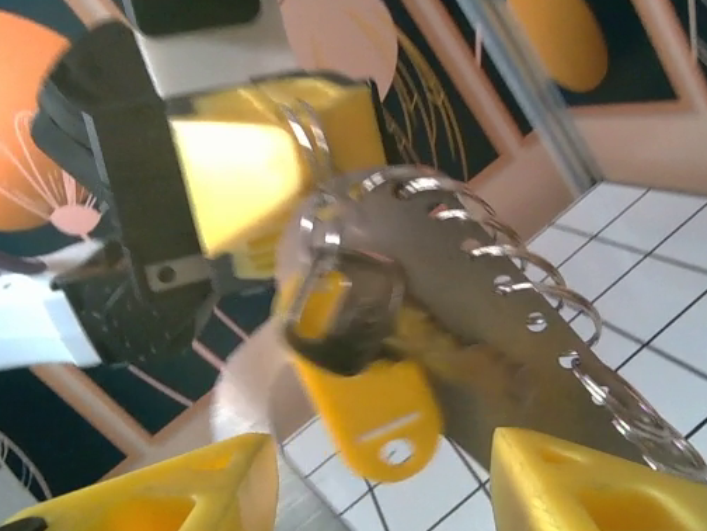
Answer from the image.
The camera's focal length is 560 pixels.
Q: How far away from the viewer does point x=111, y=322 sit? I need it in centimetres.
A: 28
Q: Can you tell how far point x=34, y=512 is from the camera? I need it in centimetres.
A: 7
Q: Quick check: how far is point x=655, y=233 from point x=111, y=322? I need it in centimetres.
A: 59
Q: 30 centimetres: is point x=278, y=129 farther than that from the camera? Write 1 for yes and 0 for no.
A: 0
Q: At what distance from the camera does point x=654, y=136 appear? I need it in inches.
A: 26
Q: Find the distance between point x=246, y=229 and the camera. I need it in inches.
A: 5
